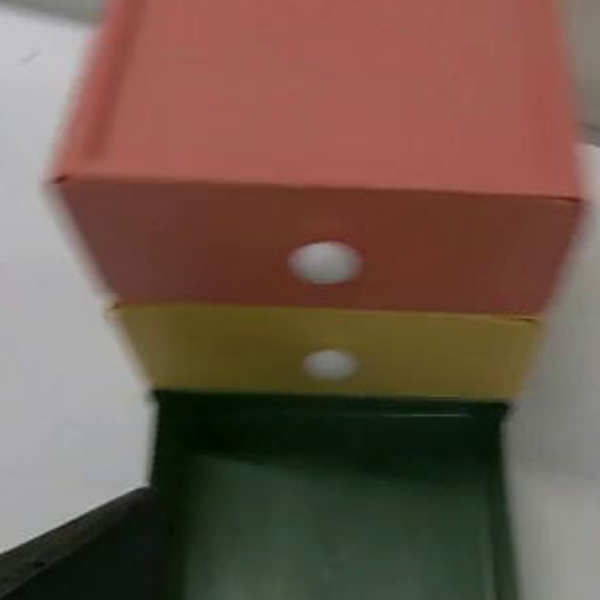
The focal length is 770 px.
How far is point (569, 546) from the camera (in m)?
0.436
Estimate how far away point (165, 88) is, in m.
0.276
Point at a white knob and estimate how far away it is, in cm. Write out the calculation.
Location: (321, 262)
Endpoints: (288, 262), (360, 262)
Size in pixels = 360 - 288 = 72 px
Physical size ≈ 2.8 cm
Depth = focal length × physical size / size in pixels = 770 × 2.8 / 72 = 29.9 cm
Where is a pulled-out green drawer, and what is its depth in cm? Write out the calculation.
Location: (342, 524)
Endpoints: (172, 576), (514, 576)
Size in pixels = 514 - 172 = 342 px
Physical size ≈ 18.4 cm
Depth = focal length × physical size / size in pixels = 770 × 18.4 / 342 = 41.4 cm
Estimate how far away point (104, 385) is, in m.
0.465
